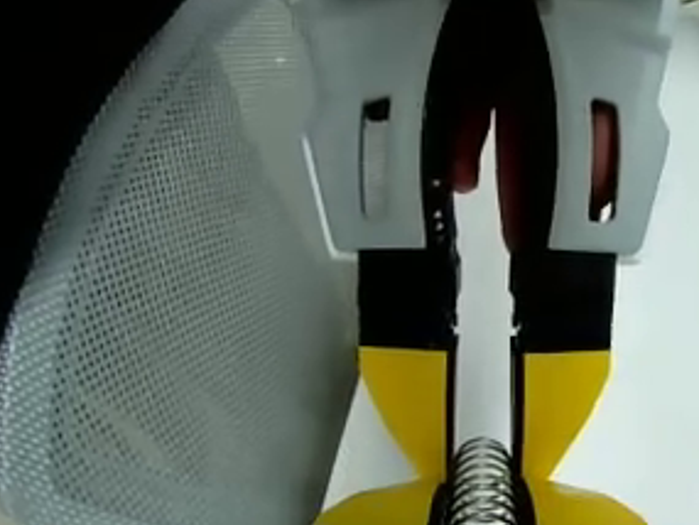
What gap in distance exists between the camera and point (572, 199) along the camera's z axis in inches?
4.05

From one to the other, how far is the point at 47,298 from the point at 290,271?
0.584 ft

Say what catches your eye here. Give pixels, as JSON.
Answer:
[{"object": "mesh office chair", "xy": [194, 325]}]

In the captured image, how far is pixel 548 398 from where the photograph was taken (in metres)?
0.110

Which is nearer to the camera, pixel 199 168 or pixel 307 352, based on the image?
pixel 199 168

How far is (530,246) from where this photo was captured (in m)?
0.110

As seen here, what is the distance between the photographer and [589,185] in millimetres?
101

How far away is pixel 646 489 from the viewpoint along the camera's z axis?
229 mm

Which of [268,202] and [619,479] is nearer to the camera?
[619,479]

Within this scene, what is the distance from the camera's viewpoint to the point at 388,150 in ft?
0.365

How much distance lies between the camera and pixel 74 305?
19.6cm

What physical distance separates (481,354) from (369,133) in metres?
0.207

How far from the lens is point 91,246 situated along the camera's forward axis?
0.688 ft

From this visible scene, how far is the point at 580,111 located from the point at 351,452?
9.04 inches

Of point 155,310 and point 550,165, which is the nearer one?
point 550,165

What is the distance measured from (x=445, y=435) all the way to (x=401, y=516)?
0.030 meters

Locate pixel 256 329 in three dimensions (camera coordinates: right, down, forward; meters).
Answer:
(-0.057, 0.040, 0.309)

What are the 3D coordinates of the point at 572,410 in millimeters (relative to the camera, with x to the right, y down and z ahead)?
(50, 35, 109)
